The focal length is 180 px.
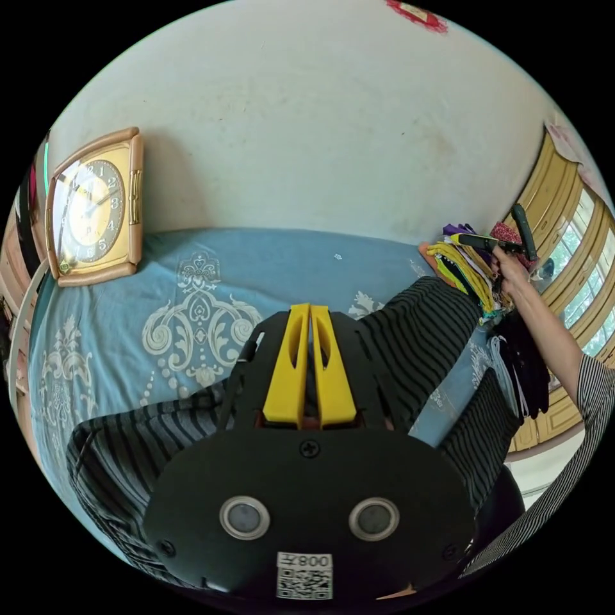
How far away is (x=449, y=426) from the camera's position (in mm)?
289

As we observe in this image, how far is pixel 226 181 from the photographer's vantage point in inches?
14.19

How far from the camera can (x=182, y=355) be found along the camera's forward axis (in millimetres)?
249

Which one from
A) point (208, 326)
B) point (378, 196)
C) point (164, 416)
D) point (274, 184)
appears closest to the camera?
point (164, 416)

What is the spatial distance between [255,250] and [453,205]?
0.912 metres

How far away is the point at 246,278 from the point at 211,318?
117 millimetres

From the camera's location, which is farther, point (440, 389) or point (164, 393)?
point (440, 389)

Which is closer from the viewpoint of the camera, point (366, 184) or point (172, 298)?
point (172, 298)

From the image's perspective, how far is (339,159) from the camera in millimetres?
392

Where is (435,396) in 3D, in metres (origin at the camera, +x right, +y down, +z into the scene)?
(0.286, 0.190, 0.327)

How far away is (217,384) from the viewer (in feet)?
0.771

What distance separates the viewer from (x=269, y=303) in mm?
352

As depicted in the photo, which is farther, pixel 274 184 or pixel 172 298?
pixel 274 184

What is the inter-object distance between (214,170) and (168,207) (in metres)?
0.165

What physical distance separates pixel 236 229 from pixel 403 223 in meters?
0.645

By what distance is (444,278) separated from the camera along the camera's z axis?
625 mm

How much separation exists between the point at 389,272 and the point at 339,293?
236mm

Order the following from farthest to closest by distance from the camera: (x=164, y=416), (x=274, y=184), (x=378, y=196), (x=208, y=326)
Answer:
(x=378, y=196) → (x=274, y=184) → (x=208, y=326) → (x=164, y=416)

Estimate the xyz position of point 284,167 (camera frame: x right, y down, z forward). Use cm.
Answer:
(-6.6, -38.0, 37.9)

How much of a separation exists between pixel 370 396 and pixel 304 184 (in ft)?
1.776

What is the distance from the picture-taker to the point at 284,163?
0.367m

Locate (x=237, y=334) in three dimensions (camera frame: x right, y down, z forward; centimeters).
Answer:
(-12.7, 3.6, 29.9)

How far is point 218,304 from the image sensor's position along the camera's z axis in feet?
1.052
